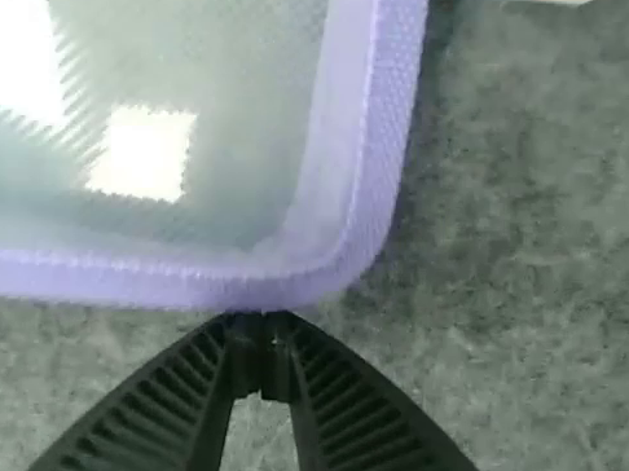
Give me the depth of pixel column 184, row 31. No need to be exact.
About 0.13 m.
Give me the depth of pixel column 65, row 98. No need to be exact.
About 0.13 m.
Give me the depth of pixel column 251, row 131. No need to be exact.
About 0.13 m.
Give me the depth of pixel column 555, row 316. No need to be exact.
About 0.14 m.
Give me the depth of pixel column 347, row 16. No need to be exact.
About 0.12 m.
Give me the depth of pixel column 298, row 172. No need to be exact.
About 0.13 m.
